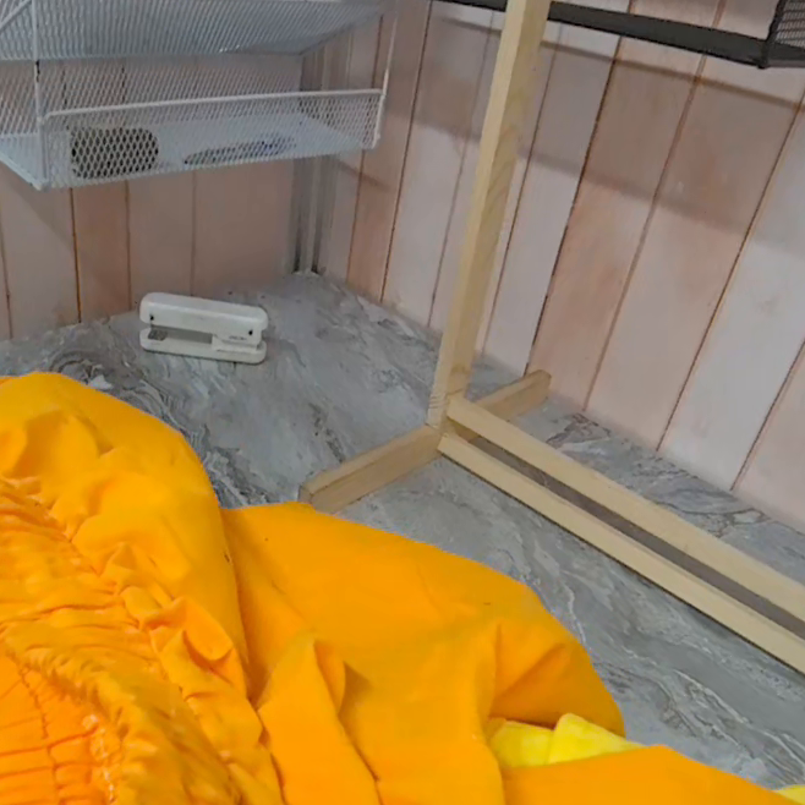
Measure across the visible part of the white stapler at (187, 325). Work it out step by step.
Actual size ~ 10.2 cm
Edges: (140, 320), (263, 335)
Size in the image = sqrt((263 - 140)**2 + (335 - 320)**2) = 124 px
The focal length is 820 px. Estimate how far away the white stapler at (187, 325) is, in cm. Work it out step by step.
Distance = focal length * actual size / size in the image = 820 * 10.2 / 124 = 67.5 cm
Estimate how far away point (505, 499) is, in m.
0.563
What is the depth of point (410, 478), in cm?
57.1
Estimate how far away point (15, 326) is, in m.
0.739
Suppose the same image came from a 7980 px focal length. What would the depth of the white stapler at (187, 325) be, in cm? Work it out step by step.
Distance = focal length * actual size / size in the image = 7980 * 10.2 / 124 = 656.4 cm
